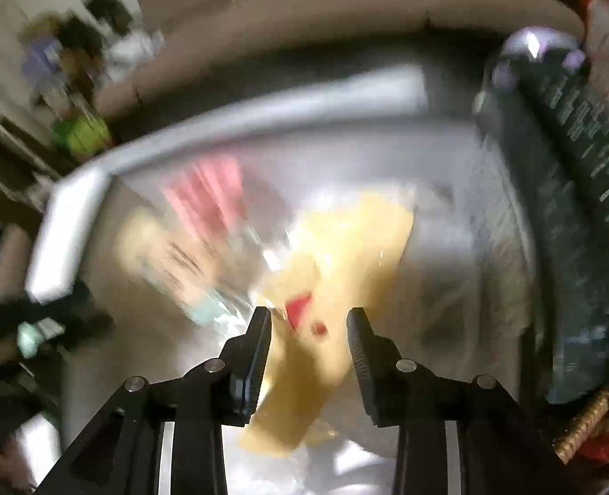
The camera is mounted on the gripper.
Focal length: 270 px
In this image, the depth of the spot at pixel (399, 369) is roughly 8 cm.
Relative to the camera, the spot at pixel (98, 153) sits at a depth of 109 cm.
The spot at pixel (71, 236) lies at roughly 40 cm from the camera.
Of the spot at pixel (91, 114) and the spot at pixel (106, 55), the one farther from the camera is the spot at pixel (91, 114).
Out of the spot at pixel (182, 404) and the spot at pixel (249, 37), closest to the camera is the spot at pixel (182, 404).
